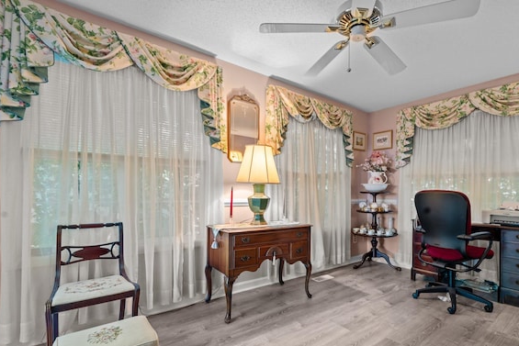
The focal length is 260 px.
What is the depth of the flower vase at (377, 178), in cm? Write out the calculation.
Edge pixels: (367, 177), (388, 178)
True size ≈ 29.6 cm
Apparent size = √((388 - 367)² + (178 - 177)²) = 21 px
Depth = focal length × true size / apparent size = 260 × 29.6 / 21 = 366.5 cm
